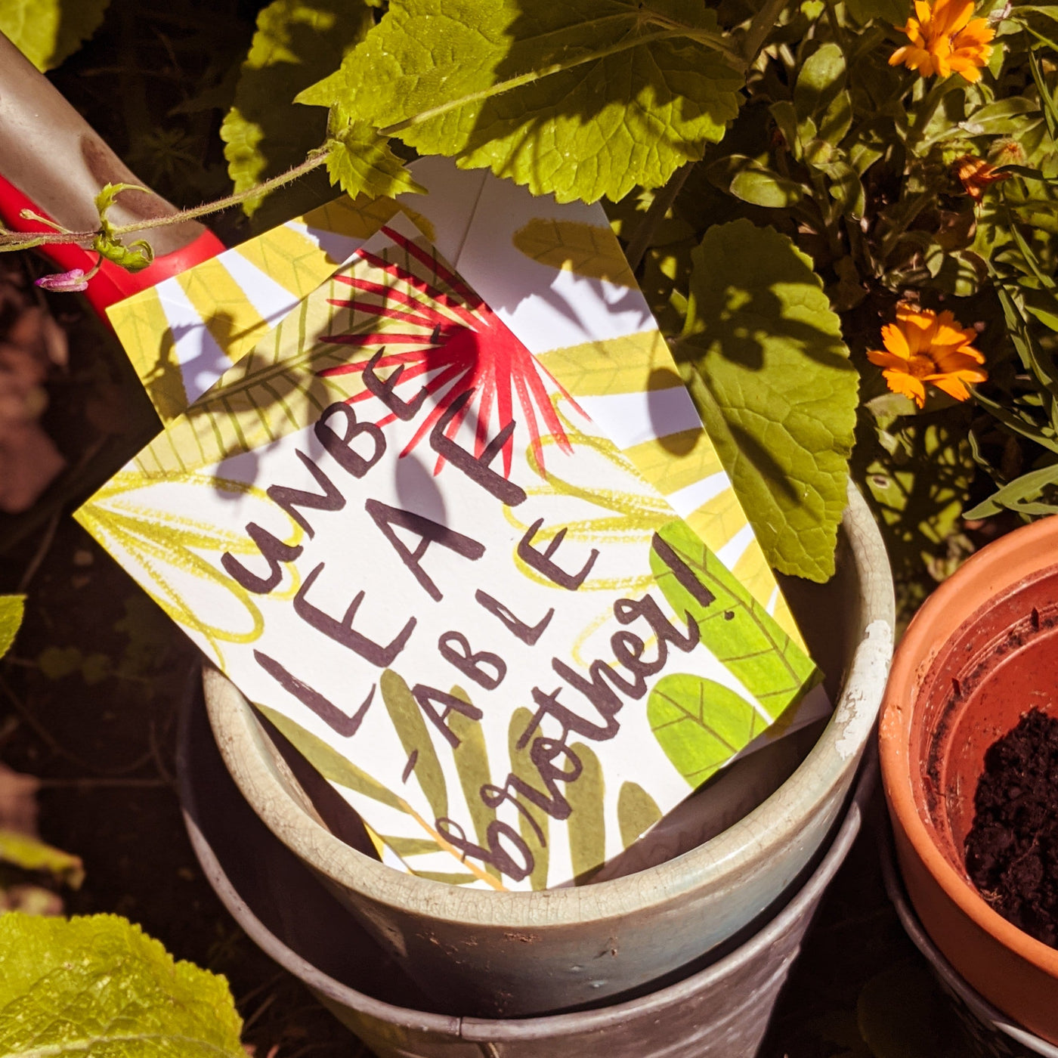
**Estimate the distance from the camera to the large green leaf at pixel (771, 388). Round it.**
16 inches

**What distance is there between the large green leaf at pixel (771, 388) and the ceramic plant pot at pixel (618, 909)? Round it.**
6 inches

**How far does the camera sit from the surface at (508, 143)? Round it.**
14 inches

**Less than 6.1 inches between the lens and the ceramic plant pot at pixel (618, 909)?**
No

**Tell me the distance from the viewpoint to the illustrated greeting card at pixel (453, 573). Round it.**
15 inches

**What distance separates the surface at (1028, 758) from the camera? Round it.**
17 inches

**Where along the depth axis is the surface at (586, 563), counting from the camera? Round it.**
15 inches

